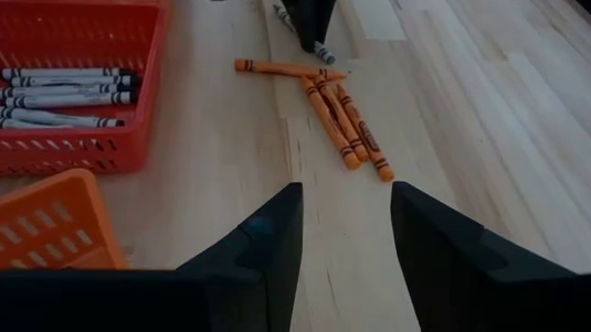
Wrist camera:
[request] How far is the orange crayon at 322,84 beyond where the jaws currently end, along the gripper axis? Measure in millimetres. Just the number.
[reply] 188
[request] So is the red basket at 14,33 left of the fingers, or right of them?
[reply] left
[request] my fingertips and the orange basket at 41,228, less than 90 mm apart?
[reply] no
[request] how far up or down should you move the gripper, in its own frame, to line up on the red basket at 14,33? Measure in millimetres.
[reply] up by 35
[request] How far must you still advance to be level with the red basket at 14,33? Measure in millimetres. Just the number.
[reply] 158
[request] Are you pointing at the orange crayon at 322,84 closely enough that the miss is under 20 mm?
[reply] yes
